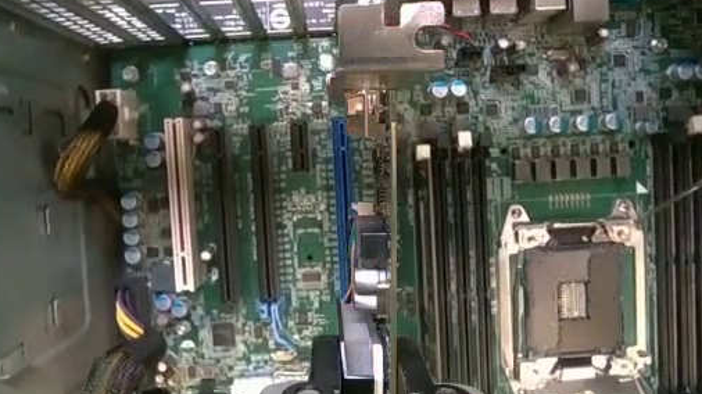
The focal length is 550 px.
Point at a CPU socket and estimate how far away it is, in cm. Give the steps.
Position in the image: (570, 296)
Opposite edges: (568, 222), (576, 379)
Apparent size = √((576 - 568)² + (379 - 222)²) = 157 px
Real size ≈ 8.0 cm
Distance from the camera = focal length · real size / apparent size = 550 · 8.0 / 157 = 28.0 cm
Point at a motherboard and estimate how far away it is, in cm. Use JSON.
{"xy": [298, 75], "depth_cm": 27.7}
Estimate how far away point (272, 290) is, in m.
0.274
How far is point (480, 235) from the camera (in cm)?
27.5
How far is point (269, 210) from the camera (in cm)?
27.4
